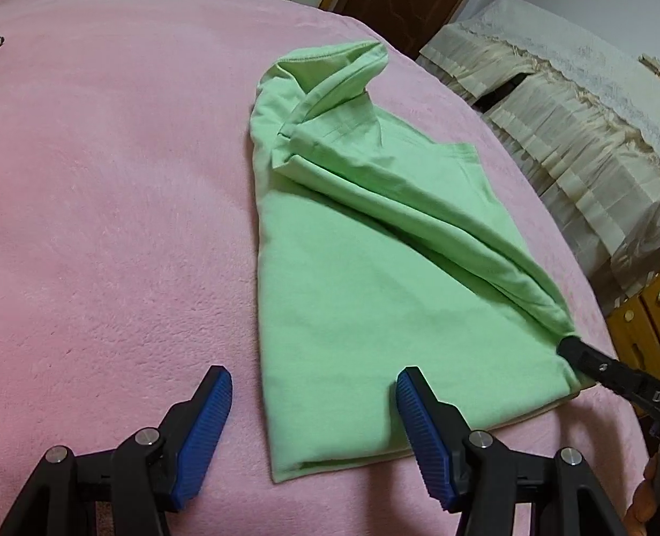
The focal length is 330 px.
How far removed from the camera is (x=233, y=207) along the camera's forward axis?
0.17 m

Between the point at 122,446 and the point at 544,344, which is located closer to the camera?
the point at 122,446

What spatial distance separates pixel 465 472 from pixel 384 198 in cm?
13.4

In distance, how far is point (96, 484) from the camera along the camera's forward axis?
0.05 m

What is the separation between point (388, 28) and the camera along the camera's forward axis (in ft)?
7.10

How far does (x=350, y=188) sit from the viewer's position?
167 millimetres

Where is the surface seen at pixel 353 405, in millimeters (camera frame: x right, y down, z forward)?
(9, 51, 115)

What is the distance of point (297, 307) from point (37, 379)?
0.353ft

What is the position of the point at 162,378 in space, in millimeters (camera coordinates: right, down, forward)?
(-60, 39, 102)

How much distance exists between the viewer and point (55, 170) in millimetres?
132

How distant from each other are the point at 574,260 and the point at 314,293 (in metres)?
0.45

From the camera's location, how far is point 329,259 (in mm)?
151

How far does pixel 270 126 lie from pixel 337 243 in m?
0.10

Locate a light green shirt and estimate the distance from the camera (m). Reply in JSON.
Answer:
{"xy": [365, 259], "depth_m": 0.158}

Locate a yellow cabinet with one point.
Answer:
(655, 323)

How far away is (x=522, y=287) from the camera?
17.5cm

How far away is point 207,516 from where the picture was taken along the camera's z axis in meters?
0.08

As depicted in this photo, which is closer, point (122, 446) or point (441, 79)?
point (122, 446)

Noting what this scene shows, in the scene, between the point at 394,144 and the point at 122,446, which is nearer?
the point at 122,446
